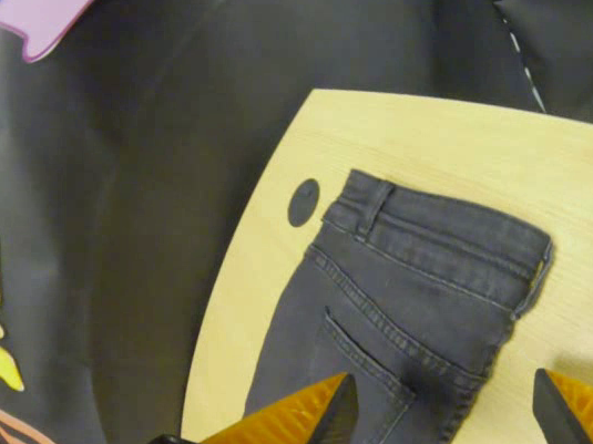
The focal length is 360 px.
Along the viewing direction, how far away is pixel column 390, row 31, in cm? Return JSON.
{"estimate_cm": 47.6}

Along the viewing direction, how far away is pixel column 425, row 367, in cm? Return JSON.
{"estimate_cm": 18.2}

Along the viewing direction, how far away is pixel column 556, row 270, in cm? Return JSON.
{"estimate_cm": 14.1}

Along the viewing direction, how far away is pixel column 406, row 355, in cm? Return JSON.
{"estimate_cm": 19.5}

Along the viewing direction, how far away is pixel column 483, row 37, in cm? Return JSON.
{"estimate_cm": 55.4}

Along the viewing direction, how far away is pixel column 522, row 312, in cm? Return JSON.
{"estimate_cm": 14.9}

